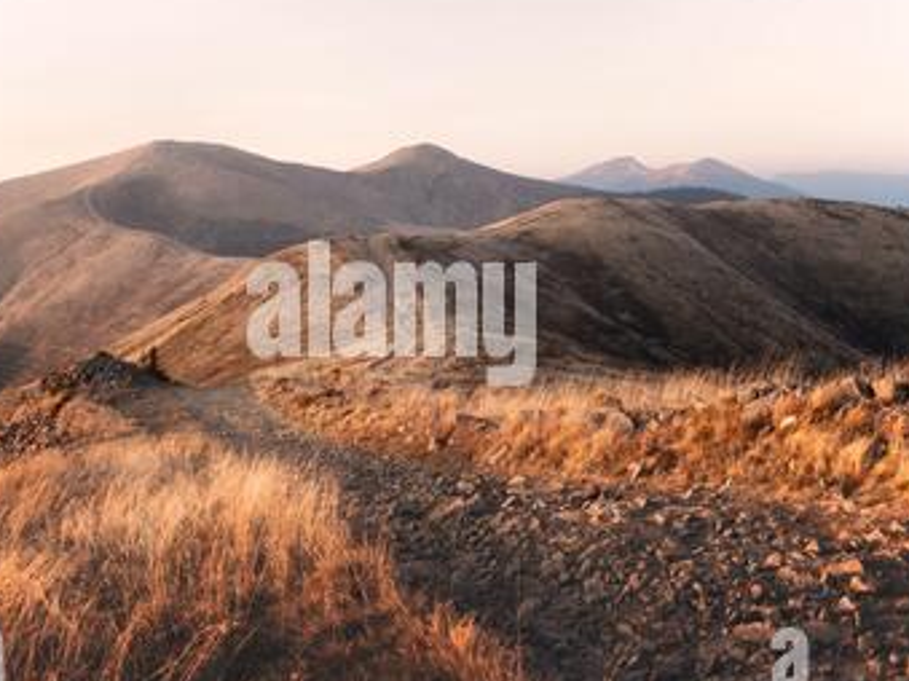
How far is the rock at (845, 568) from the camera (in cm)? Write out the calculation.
Opposite edges: (823, 569), (863, 566)
Actual size ~ 27.6 cm
Apparent size = sqrt((863 - 823)**2 + (569 - 566)**2) = 40 px
Focal length ~ 860 px
Depth = focal length * actual size / apparent size = 860 * 27.6 / 40 = 593.4 cm
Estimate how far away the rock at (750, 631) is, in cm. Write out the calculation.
Opposite edges: (731, 630), (773, 633)
Actual size ~ 25.4 cm
Apparent size = sqrt((773 - 731)**2 + (633 - 630)**2) = 42 px
Depth = focal length * actual size / apparent size = 860 * 25.4 / 42 = 520.1 cm
